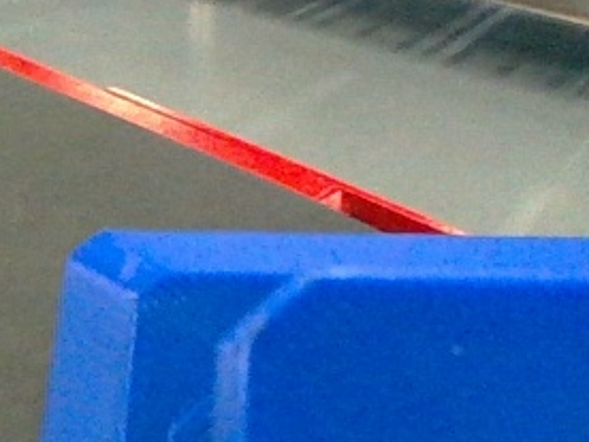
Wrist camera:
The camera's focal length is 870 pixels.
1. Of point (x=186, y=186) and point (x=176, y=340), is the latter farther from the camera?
no
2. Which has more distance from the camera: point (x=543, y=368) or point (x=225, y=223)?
point (x=225, y=223)
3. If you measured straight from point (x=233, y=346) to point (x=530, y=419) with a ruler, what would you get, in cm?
2.3 centimetres
